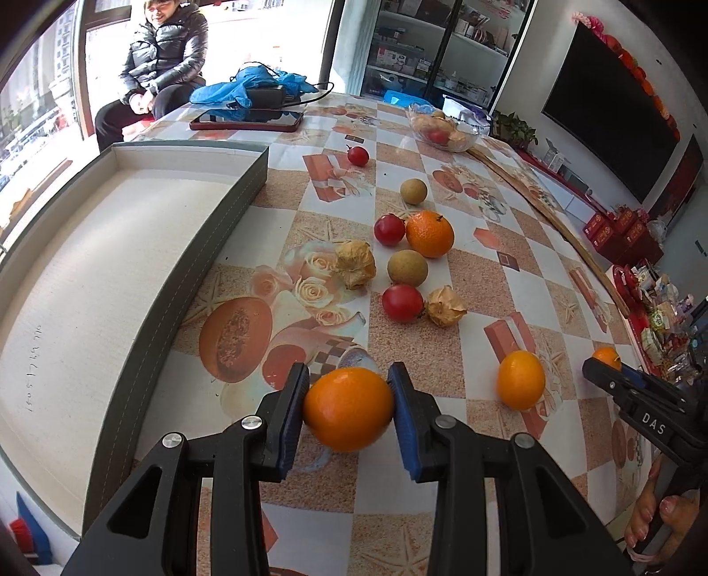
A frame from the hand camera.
**Question:** The patterned table near (509,275) — depth? (Unit: m)
**Answer:** 0.219

**Question:** Find the depth of the point at (518,491). (Unit: m)
**Answer:** 0.047

**Question:** Please tell me whether the red fruit near (390,229) or the point at (141,364) is farther from the camera.
**Answer:** red fruit near (390,229)

**Question:** The point at (483,227): less than 0.1m from camera? Write 1 for yes and 0 for no.
**Answer:** 0

